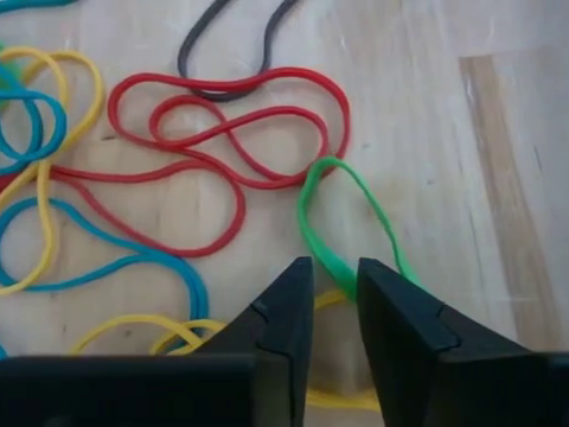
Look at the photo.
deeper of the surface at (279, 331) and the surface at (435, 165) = the surface at (435, 165)
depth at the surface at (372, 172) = 117 mm
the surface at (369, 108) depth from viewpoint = 122 mm
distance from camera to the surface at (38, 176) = 125 mm
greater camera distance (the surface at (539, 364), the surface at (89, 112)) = the surface at (89, 112)
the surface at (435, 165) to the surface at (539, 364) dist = 85 mm
